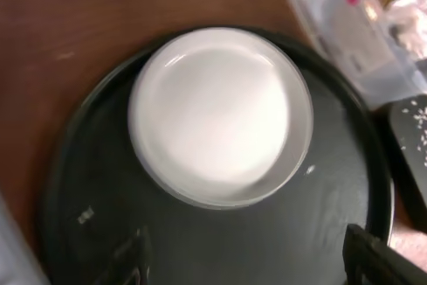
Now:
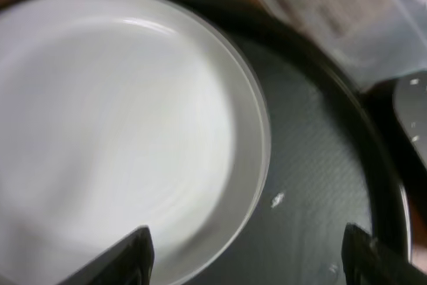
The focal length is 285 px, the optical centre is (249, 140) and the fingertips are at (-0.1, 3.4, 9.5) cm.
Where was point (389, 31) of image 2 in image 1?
[389, 74]
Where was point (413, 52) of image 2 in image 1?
[402, 87]
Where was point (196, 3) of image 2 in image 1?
[278, 43]
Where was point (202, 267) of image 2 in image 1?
[260, 197]
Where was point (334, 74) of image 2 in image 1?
[354, 97]
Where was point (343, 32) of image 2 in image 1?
[362, 72]
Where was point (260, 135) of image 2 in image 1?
[306, 126]
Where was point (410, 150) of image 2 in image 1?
[400, 155]
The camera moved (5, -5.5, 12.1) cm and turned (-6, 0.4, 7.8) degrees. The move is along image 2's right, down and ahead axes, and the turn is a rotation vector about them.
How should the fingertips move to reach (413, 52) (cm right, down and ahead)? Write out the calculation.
Same point in image 1: (402, 87)
Lens distortion: small
Without the rotation = (402, 87) rotated by (6, -0.4, -7.8) degrees = (393, 35)
Disparity in x = 393 − 413 = -20 px
Pixels from centre = 393 − 249 = 144 px
Depth = (focal length × move right − pixels from centre × move ahead) / disparity = (285 × 5 − 144 × 12.1) / (-20) = (1425 − 1742.4) / (-20) = -317.4 / (-20) = 15.9 cm
Right of the camera = (x − centre x) × depth / focal length = (413 − 249) × 15.9 / 285 = 9.1 cm
Down from the camera = (y − centre y) × depth / focal length = (52 − 140) × 15.9 / 285 = -4.9 cm
Offset = (right, down, depth) − fingertips = (9.1, -4.9, 15.9) − (-0.1, 3.4, 9.5) = (9.2, -8.3, 6.4) cm
Between the fingers? no
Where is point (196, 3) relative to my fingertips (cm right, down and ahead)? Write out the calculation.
Same point in image 1: (278, 43)
Lens distortion: small
Without the rotation = (278, 43) rotated by (6, -0.4, -7.8) degrees = (261, 5)
Disparity in x = 261 − 196 = 65 px
Pixels from centre = 261 − 249 = 12 px
Depth = (focal length × move right − pixels from centre × move ahead) / disparity = (285 × 5 − 12 × 12.1) / 65 = (1425 − 145.2) / 65 = 1279.8 / 65 = 19.7 cm
Right of the camera = (x − centre x) × depth / focal length = (196 − 249) × 19.7 / 285 = -3.7 cm
Down from the camera = (y − centre y) × depth / focal length = (3 − 140) × 19.7 / 285 = -9.5 cm
Offset = (right, down, depth) − fingertips = (-3.7, -9.5, 19.7) − (-0.1, 3.4, 9.5) = (-3.6, -12.9, 10.2) cm
Between the fingers? no
